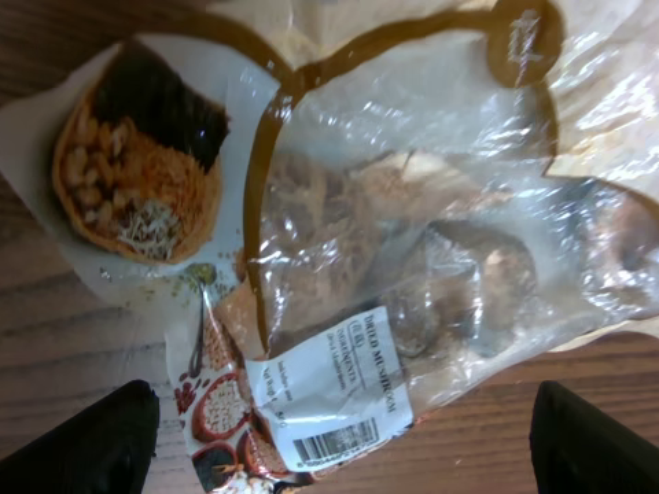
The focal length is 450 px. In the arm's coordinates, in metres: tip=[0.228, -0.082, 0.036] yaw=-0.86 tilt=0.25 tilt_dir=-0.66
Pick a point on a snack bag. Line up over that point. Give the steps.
Snack bag: pixel (394, 192)
Going straight down, the gripper lands at: (316, 347)
Offset right in the picture ~ 0.023 m
Offset up in the picture ~ 0.037 m
Picture right, in the arm's axes = (cos(yaw), sin(yaw)) = (cos(-0.86), sin(-0.86)) = (0.652, -0.758)
Picture up, in the arm's axes = (-sin(yaw), cos(yaw)) = (0.758, 0.652)
Move = offset right * picture right + offset up * picture up = 0.023 * (0.652, -0.758) + 0.037 * (0.758, 0.652) = (0.043, 0.007) m
New position = tip + move = (0.228, -0.082) + (0.043, 0.007) = (0.271, -0.075) m
Length of the move = sqrt(0.043**2 + 0.007**2) = 0.044 m
Lined up already (within 0.02 m)? 0.044 >= 0.02, so no
